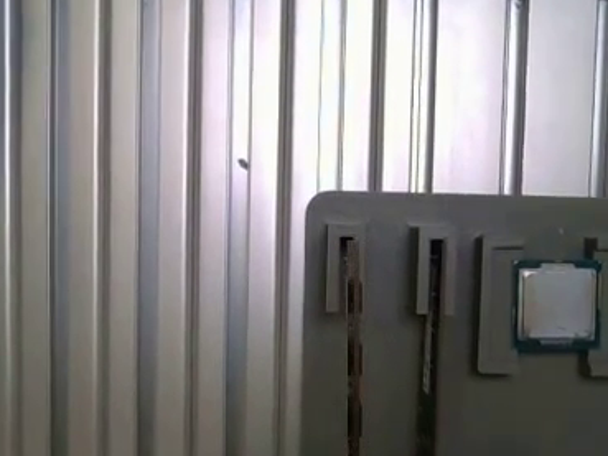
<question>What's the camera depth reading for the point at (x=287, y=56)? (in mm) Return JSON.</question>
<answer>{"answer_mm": 289}</answer>
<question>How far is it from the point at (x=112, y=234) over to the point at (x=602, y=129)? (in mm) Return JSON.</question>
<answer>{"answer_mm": 218}</answer>
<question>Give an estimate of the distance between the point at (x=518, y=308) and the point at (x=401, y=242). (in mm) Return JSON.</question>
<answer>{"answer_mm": 55}</answer>
